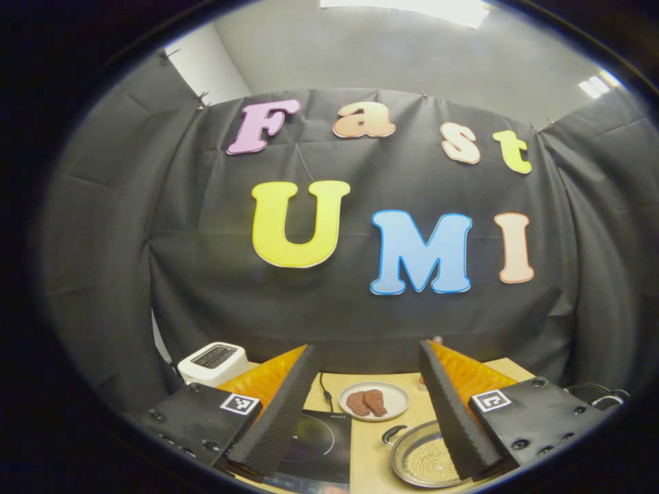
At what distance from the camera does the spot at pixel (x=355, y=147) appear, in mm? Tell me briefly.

The camera sees the spot at pixel (x=355, y=147) at a depth of 753mm.

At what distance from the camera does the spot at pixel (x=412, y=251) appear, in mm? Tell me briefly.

The camera sees the spot at pixel (x=412, y=251) at a depth of 695mm.

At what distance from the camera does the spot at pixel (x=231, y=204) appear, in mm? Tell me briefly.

The camera sees the spot at pixel (x=231, y=204) at a depth of 770mm.

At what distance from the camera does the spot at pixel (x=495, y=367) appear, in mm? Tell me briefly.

The camera sees the spot at pixel (x=495, y=367) at a depth of 546mm.

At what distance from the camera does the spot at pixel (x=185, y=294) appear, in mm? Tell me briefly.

The camera sees the spot at pixel (x=185, y=294) at a depth of 783mm.

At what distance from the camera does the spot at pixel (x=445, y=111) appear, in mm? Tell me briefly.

The camera sees the spot at pixel (x=445, y=111) at a depth of 732mm.

